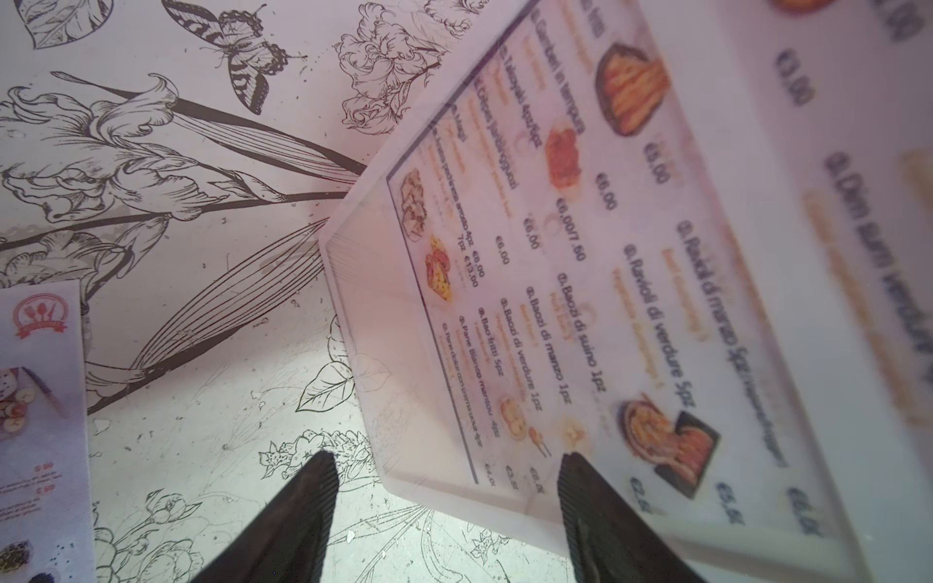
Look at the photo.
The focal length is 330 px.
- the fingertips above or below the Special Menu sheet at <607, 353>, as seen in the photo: below
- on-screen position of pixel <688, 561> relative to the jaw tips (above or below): below
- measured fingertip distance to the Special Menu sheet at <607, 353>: 5.4 cm
